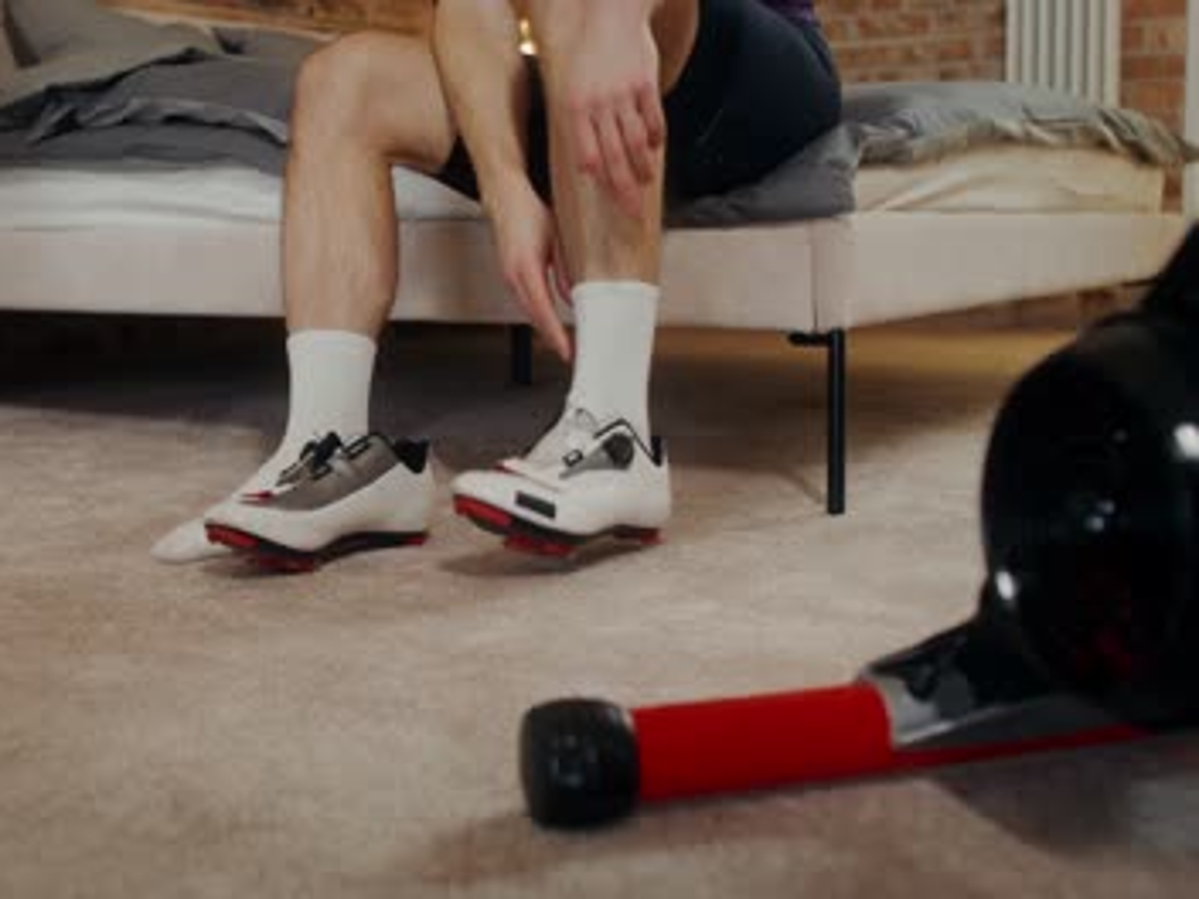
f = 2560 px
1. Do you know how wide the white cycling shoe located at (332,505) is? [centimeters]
11.6
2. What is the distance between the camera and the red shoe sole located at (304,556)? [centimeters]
257.4
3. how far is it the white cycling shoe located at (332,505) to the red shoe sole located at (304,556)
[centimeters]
5.8
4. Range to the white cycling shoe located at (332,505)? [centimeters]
257.4
